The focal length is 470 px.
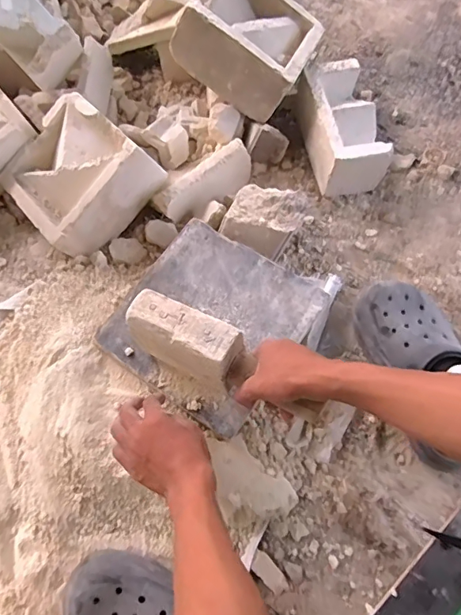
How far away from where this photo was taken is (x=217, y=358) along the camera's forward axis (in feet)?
1.70

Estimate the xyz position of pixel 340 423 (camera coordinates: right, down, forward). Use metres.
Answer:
(0.153, 0.162, 0.662)

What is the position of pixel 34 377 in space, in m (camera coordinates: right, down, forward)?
(-0.270, 0.096, 0.639)

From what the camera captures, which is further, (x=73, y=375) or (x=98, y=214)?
(x=98, y=214)

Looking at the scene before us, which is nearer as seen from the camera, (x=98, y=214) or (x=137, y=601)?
(x=137, y=601)

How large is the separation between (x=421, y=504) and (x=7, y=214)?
792 mm

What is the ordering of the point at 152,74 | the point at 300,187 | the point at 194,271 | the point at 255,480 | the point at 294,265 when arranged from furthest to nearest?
the point at 152,74 > the point at 300,187 > the point at 294,265 > the point at 194,271 > the point at 255,480

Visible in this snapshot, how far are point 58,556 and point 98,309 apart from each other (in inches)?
12.95

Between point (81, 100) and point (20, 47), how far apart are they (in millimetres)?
170

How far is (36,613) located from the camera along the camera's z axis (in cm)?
54.2

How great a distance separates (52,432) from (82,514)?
0.11 m

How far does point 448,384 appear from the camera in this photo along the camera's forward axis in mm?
390

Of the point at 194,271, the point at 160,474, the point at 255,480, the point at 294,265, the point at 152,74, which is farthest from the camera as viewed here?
the point at 152,74

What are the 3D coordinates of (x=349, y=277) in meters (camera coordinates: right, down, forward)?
(0.191, -0.048, 0.766)

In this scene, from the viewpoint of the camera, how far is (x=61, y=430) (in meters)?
0.58

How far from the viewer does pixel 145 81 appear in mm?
941

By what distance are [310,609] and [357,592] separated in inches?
2.52

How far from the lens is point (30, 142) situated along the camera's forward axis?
2.495 feet

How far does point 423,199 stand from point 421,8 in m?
0.47

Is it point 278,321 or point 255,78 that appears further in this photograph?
point 255,78

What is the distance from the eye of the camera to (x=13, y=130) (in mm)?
739

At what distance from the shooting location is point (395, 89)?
902mm

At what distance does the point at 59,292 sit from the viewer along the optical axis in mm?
709
